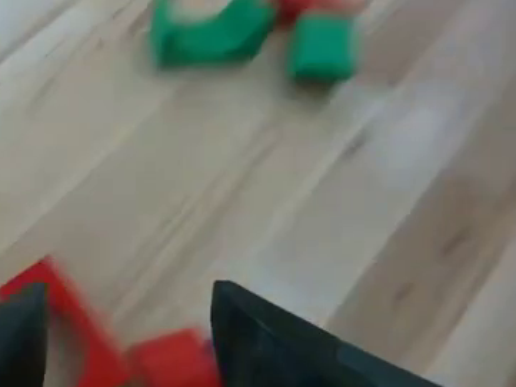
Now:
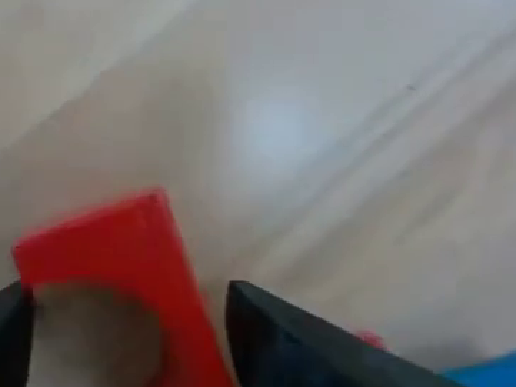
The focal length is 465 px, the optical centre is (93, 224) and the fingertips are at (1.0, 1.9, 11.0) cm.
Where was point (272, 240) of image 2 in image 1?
[124, 295]
